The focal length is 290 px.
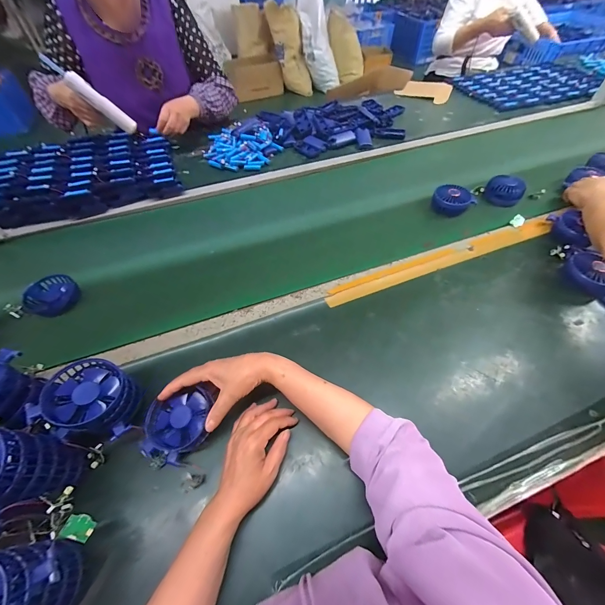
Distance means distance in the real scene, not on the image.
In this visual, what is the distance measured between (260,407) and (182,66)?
104.4 centimetres

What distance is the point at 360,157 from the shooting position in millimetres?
871

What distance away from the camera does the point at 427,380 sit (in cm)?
48.6

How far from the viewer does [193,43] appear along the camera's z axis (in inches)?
33.83

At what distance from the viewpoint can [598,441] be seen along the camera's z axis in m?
0.414

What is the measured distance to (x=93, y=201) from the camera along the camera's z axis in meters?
0.747

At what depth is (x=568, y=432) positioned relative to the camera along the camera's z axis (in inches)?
16.60

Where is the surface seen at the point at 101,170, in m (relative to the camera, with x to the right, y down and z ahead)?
(-0.529, -0.347, 0.749)

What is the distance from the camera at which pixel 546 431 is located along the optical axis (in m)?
0.422

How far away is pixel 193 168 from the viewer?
2.792ft

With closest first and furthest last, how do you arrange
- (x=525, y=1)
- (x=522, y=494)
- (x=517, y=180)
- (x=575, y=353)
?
1. (x=522, y=494)
2. (x=575, y=353)
3. (x=517, y=180)
4. (x=525, y=1)

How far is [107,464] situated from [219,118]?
1.024m

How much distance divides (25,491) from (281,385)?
11.90 inches

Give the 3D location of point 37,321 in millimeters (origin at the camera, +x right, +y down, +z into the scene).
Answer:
(-520, 37, 560)

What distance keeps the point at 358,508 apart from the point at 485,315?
1.294ft

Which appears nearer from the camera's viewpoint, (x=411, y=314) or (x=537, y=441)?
(x=537, y=441)

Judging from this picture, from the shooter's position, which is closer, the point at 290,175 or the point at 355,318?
the point at 355,318

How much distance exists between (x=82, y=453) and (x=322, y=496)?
342 millimetres

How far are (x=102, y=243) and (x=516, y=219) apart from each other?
3.594ft

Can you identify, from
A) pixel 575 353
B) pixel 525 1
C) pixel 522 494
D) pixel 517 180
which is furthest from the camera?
pixel 525 1

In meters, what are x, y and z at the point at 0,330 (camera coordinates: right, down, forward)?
(-0.559, 0.053, 0.530)

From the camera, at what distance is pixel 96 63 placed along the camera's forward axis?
818 mm

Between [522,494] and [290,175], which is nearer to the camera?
[522,494]
